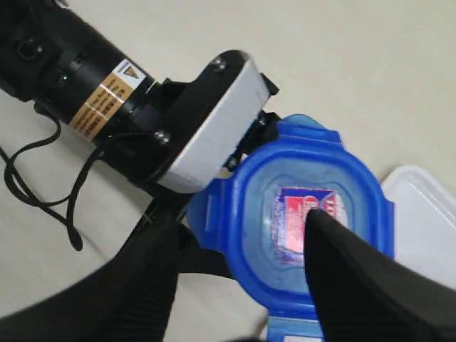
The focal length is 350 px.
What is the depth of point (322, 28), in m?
0.414
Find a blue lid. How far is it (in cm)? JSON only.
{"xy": [249, 215], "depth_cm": 16.9}
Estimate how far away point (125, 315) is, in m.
0.067
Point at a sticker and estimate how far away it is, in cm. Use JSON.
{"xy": [111, 94], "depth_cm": 17.1}
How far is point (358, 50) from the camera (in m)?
0.416
